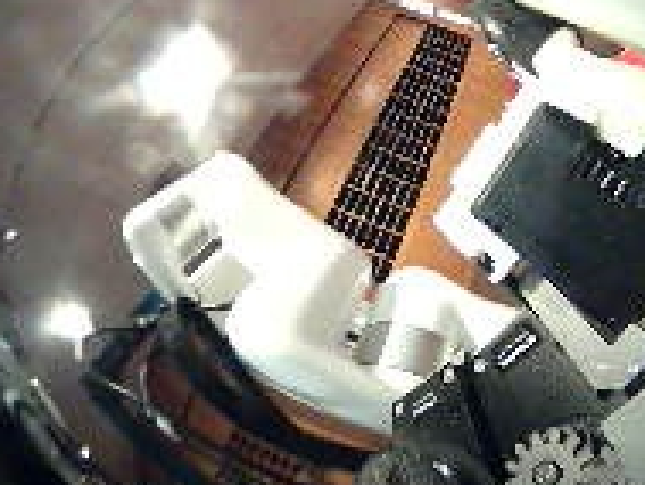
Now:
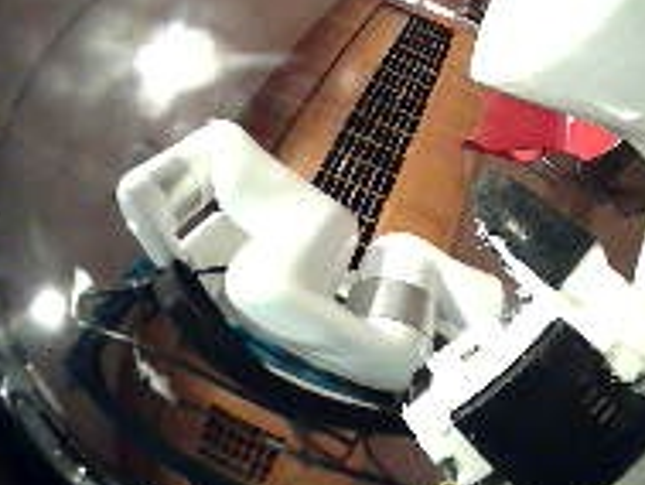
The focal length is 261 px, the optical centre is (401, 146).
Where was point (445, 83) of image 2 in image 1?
[465, 92]
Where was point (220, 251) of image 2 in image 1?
[226, 289]
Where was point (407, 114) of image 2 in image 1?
[428, 125]
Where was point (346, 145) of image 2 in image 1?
[369, 158]
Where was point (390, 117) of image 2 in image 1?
[411, 129]
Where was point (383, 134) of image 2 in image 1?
[406, 147]
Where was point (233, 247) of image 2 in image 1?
[238, 287]
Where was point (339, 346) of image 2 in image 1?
[343, 399]
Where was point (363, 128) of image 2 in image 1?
[385, 141]
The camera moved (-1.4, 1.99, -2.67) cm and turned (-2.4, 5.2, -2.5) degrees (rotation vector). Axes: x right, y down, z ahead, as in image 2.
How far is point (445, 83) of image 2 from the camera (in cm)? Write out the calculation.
In image 1: (465, 92)
Lens distortion: small
Without the rotation = (465, 92) rotated by (2.4, -5.2, 2.5) degrees = (443, 84)
Disparity in x = 443 - 445 = -2 px, too small to triangulate
Depth ≈ 383.2 cm
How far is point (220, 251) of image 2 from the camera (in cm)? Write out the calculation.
In image 1: (226, 289)
Lens distortion: too large to triangulate
Depth ≈ 28.6 cm
